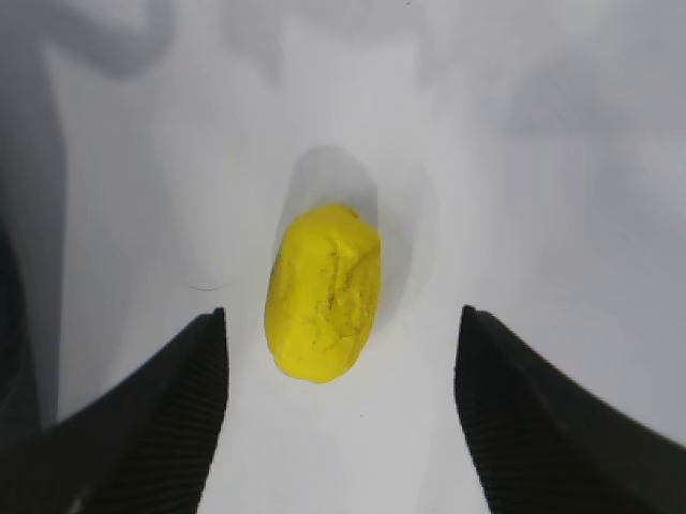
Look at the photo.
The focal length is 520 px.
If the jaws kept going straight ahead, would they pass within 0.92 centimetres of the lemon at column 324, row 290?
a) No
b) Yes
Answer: a)
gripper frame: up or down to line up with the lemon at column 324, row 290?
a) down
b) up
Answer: a)
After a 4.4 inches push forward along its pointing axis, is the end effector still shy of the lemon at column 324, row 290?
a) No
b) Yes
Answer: a)
